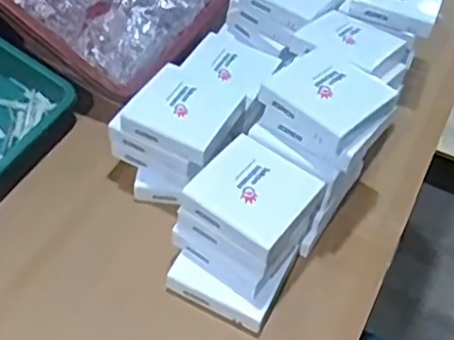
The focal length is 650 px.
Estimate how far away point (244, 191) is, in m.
0.514
